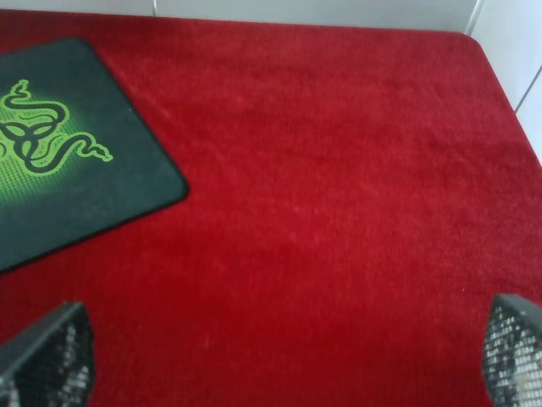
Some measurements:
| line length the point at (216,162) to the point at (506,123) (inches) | 12.4 |
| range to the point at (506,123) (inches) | 22.0 |
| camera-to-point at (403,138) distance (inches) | 20.9 |
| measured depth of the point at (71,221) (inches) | 17.0 |
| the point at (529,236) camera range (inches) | 18.3 |
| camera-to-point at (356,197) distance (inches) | 18.8 |
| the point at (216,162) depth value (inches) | 19.4 |
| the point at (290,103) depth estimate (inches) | 21.8 |
